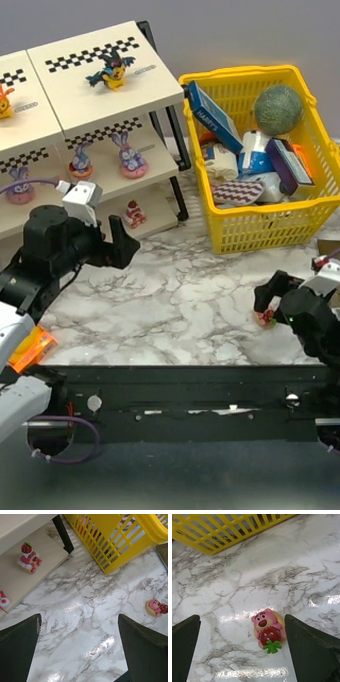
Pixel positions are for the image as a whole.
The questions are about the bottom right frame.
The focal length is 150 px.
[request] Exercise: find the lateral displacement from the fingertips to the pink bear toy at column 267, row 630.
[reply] right 3.4 centimetres
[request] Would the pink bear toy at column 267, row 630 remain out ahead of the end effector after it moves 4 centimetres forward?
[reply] no
